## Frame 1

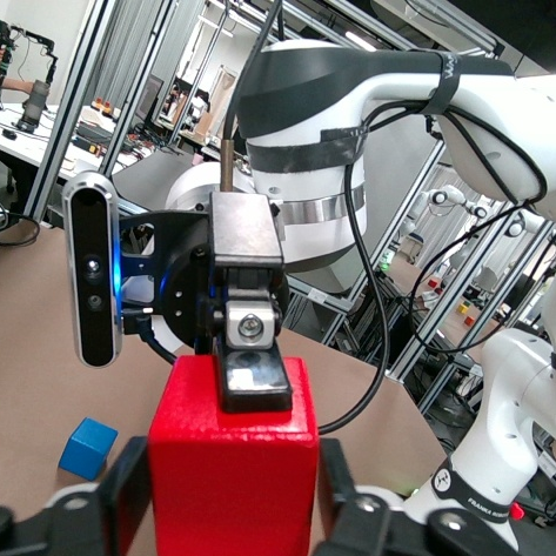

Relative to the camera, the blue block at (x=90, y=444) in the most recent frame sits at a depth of 57.8 cm.
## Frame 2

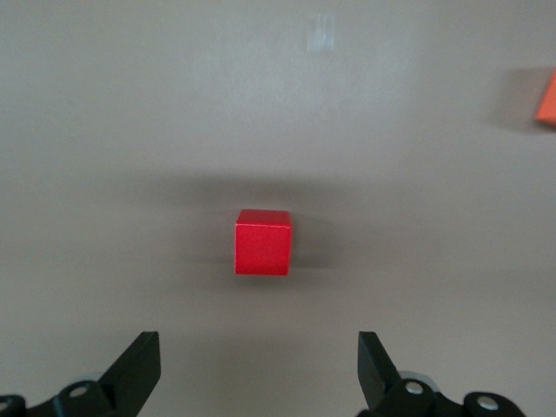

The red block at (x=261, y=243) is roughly 5.0 cm across.
